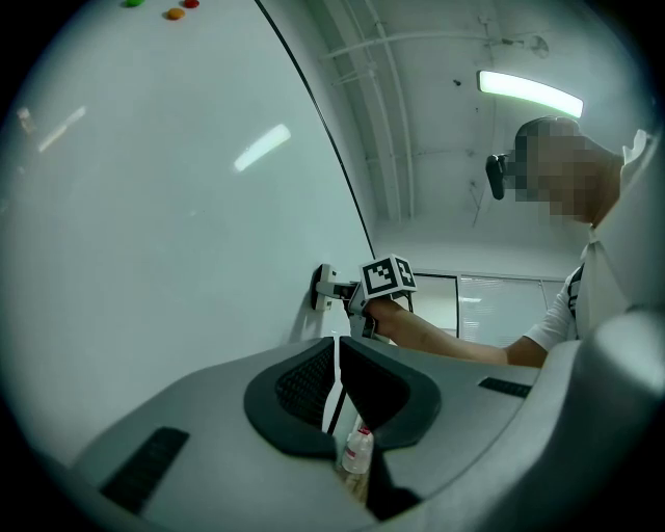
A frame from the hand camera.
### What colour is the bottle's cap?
The bottle's cap is red.

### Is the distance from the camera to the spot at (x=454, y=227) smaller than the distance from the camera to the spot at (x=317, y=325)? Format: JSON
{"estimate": false}

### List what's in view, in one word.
Whiteboard

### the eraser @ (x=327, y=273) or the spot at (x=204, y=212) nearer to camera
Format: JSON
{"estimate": "spot at (x=204, y=212)"}

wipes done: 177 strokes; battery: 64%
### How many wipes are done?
177 strokes

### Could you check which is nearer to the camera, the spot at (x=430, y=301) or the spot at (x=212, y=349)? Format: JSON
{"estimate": "spot at (x=212, y=349)"}

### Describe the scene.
A person in a light top reaches toward a large whiteboard, holding a device with a black-and-white patterned cube on it. The gripper's dark jaws are in the foreground, with a clear bottle seen between them. A bright light hangs from a ceiling with exposed pipes.

